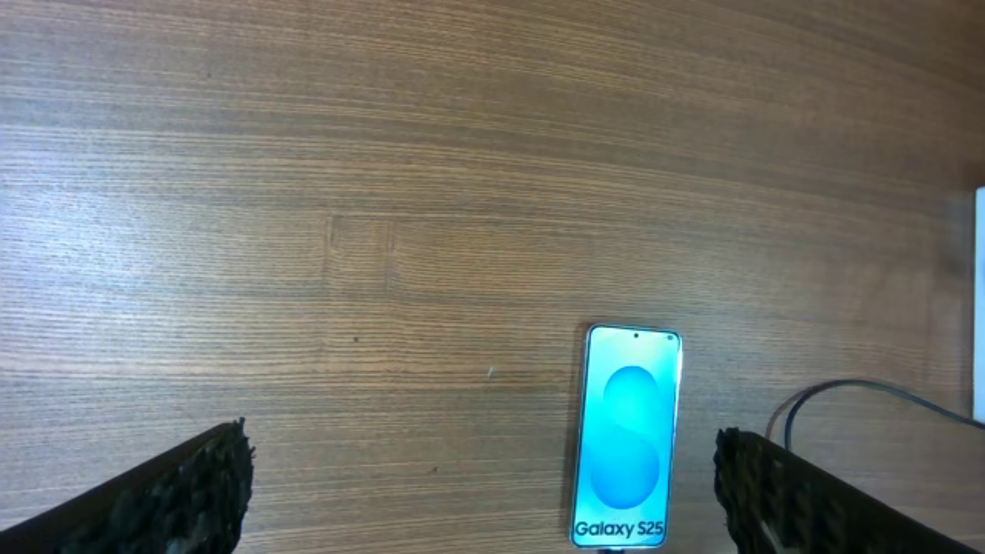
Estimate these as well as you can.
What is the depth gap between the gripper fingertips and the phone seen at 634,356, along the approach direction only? Looks like 20.8 centimeters.
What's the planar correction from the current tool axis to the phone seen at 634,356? To center the phone seen at 634,356 on the tool axis, the gripper moves 9.5 centimeters right and 12.3 centimeters down.
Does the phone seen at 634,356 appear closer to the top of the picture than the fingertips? Yes.
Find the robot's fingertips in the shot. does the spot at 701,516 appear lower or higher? In the shot, the spot at 701,516 appears lower than the robot's fingertips.
